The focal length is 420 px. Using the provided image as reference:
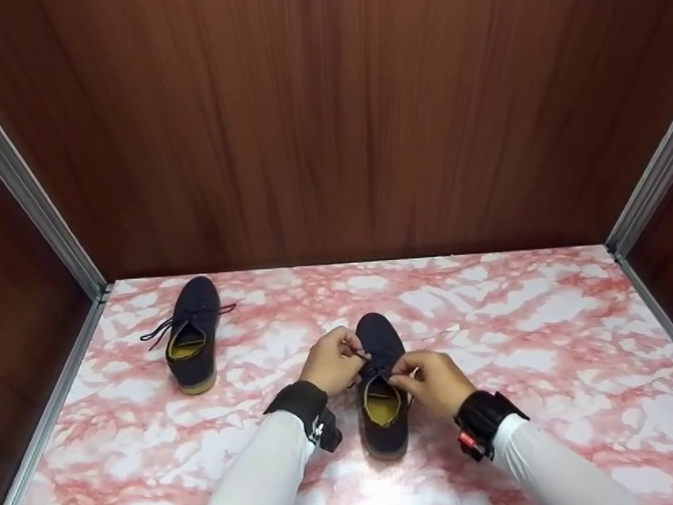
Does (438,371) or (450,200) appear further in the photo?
(450,200)

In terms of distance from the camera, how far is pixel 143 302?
2.927 ft

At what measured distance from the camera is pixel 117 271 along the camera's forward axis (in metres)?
0.969

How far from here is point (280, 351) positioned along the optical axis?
78.8 centimetres

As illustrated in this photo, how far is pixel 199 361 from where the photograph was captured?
714mm

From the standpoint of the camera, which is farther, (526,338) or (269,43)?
(526,338)

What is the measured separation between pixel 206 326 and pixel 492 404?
487 millimetres

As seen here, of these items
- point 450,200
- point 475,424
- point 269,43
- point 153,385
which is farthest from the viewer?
point 450,200

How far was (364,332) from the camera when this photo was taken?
0.757 meters

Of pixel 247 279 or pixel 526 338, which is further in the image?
pixel 247 279

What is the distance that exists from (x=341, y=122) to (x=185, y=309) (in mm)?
448

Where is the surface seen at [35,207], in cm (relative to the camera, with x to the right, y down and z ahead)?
(-56.3, -8.3, 77.0)

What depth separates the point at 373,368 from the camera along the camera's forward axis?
25.62 inches

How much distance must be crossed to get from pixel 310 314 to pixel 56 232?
532 mm

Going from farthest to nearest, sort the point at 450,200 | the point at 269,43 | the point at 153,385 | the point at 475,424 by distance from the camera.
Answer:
the point at 450,200, the point at 153,385, the point at 269,43, the point at 475,424

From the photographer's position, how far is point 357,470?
62.5 cm

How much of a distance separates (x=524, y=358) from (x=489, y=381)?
0.084 m

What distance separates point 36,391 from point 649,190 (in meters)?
1.273

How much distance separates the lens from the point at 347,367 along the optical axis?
59.5cm

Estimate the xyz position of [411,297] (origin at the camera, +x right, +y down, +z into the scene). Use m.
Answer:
(0.156, 0.093, 0.867)

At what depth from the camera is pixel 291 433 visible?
1.631 feet

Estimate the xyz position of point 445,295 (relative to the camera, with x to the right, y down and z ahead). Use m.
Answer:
(0.225, 0.089, 0.863)

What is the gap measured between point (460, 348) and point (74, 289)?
0.827 meters
